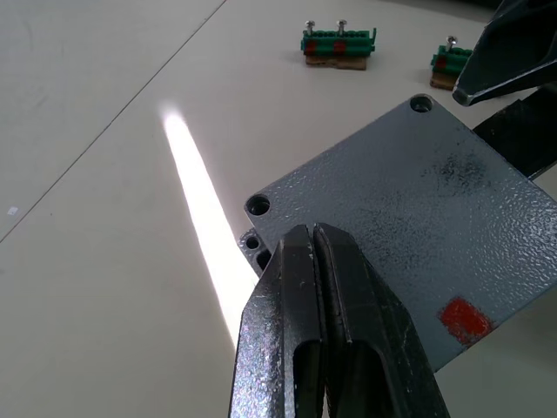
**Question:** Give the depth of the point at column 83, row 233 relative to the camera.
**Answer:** 17.4 cm

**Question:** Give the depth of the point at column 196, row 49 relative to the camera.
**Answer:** 24.5 cm

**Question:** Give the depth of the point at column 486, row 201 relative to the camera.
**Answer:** 10.5 cm

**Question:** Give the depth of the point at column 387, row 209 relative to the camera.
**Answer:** 10.8 cm

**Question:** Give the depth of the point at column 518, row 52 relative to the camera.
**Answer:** 8.4 cm

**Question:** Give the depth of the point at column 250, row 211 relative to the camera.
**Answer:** 11.5 cm

